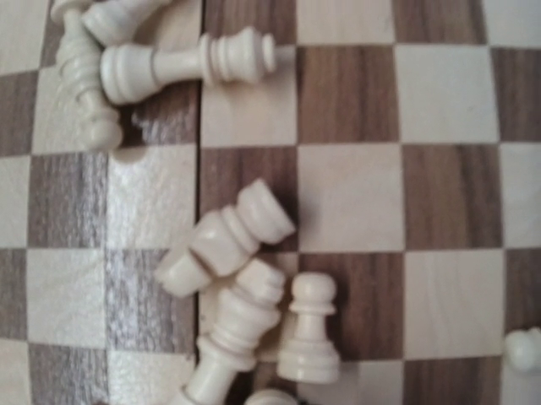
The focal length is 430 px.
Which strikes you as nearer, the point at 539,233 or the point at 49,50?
the point at 539,233

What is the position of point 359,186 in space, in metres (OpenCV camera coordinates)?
(0.026, -0.005, 0.120)

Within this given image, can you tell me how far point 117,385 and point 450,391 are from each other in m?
0.099

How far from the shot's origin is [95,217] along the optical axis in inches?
5.02

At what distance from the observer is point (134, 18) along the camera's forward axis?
0.122 m

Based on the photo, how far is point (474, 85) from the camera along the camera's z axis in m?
0.119

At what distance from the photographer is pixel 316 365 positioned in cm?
10.3

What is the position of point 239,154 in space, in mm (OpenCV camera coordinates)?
(-8, -14, 124)

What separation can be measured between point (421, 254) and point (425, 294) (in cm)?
1.1

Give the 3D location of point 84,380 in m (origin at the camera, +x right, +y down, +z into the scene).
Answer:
(-0.057, 0.056, 0.123)

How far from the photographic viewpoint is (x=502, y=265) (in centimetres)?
11.3

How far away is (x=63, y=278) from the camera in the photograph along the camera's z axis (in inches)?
5.00

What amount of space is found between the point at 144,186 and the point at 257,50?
5.2 centimetres

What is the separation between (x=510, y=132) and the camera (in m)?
0.116

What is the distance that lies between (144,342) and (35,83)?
9.4 cm

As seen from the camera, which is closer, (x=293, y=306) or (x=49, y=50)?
(x=293, y=306)

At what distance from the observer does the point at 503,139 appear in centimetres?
11.6

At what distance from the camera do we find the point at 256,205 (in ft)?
0.350

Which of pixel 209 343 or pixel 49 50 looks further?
pixel 49 50

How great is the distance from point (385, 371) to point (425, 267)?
0.032 meters

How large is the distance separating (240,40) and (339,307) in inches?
3.05
